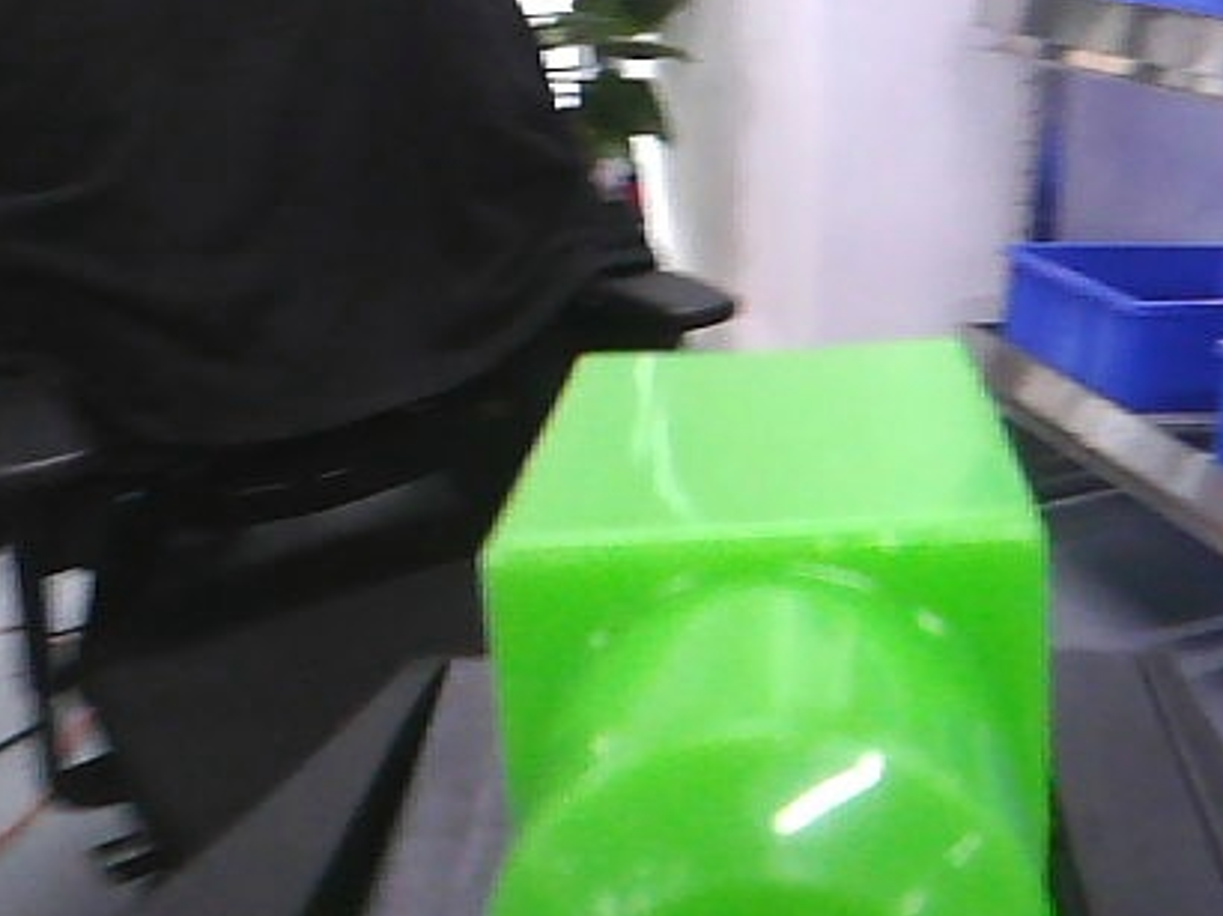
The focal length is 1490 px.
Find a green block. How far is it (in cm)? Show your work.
Location: (756, 532)
Endpoints: (500, 728), (1052, 724)
Apparent size = sqrt((1052 - 500)**2 + (728 - 724)**2) = 552 px
Real size ~ 3.2 cm
Distance from the camera = focal length * real size / apparent size = 1490 * 3.2 / 552 = 8.6 cm
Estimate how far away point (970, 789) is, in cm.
7.7
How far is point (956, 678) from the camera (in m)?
0.08
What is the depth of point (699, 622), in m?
0.09
